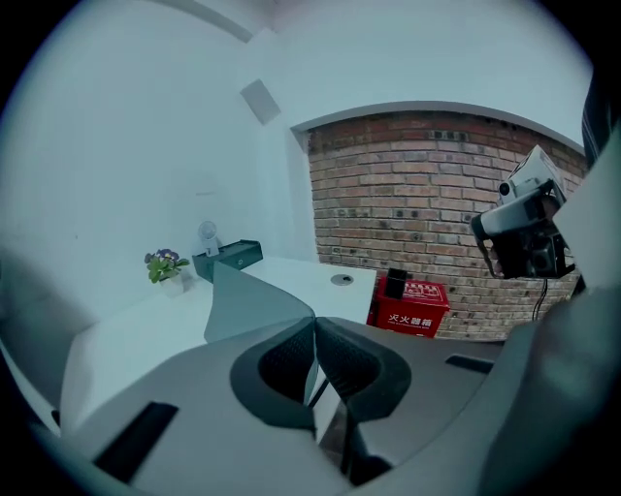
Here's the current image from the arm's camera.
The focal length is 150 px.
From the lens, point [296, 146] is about 0.72 m away.
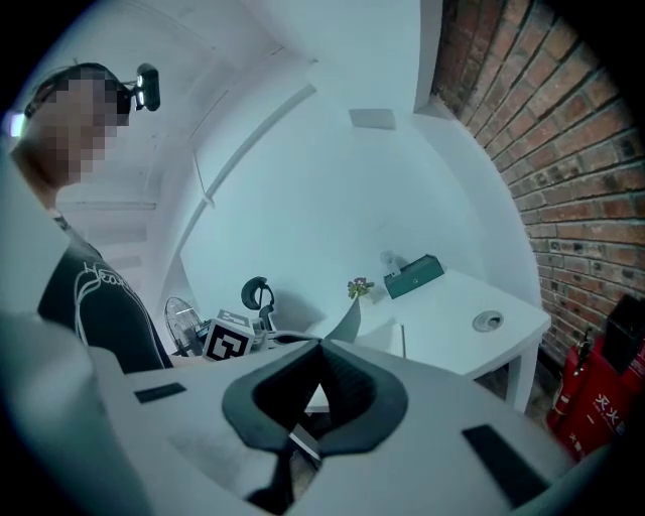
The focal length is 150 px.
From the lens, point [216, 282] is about 1.23 m away.
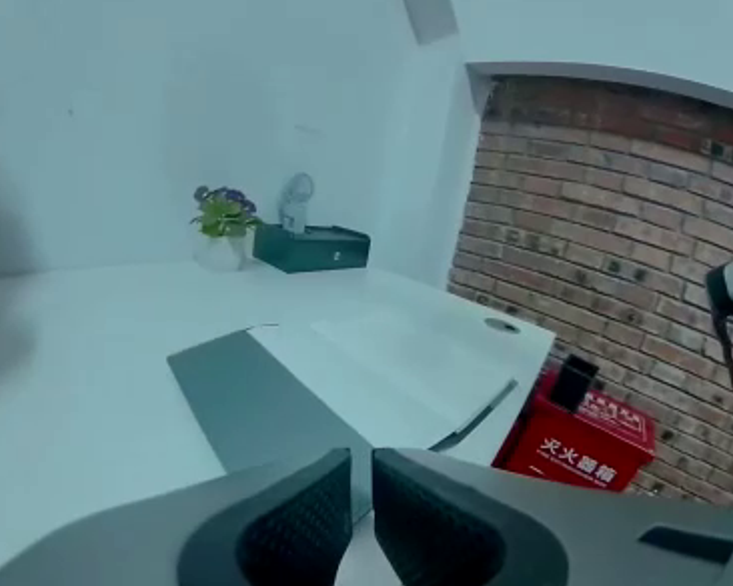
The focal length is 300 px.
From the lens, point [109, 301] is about 0.31 m away.
